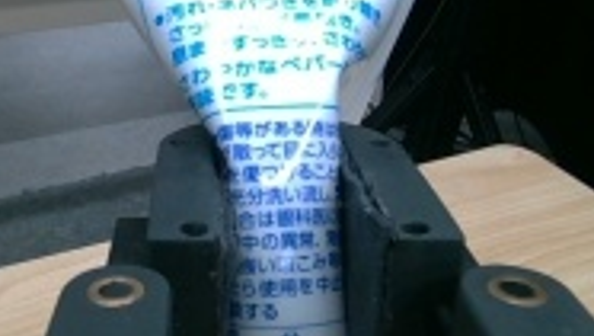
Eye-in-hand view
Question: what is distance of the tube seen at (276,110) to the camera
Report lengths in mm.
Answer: 95 millimeters

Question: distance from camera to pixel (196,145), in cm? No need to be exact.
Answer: 10 centimeters

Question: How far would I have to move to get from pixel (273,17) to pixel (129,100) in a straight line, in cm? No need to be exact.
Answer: 184 centimeters

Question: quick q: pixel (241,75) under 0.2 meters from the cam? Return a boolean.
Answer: true

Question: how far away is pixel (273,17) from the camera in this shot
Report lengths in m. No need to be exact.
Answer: 0.10 meters

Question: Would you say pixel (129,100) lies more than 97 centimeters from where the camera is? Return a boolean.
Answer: true

